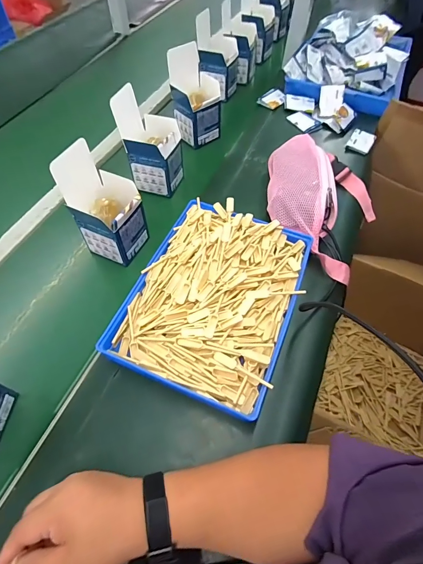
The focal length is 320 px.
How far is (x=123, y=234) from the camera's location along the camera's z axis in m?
0.52

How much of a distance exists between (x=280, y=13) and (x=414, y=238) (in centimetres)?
84.4

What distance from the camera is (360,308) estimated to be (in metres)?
1.07

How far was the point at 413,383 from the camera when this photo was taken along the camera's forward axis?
91.6 centimetres

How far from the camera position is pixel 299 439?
437mm

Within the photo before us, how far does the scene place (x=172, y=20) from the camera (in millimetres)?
1055

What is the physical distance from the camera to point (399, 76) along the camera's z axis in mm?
850

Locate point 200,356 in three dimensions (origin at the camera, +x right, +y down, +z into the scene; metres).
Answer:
(-0.016, 0.103, 0.452)

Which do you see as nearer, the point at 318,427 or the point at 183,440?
the point at 183,440

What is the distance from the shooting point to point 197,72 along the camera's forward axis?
0.71 metres

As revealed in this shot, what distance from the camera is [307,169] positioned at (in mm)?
620

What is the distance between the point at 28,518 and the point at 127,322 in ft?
0.79

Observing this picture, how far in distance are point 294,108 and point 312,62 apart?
12.3cm

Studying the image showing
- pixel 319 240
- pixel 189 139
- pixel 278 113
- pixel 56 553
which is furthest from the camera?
pixel 278 113

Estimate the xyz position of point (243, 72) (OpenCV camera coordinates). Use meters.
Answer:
(0.090, -0.597, 0.903)

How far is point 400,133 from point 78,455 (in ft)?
3.00

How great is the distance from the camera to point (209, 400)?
16.72 inches

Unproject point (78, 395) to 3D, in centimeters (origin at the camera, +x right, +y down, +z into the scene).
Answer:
(-18.3, 15.6, 44.4)

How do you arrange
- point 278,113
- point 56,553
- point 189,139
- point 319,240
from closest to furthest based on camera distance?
point 56,553
point 319,240
point 189,139
point 278,113

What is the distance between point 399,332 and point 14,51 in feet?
4.86

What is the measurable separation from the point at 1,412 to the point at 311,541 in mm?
386

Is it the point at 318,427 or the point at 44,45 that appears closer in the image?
the point at 318,427
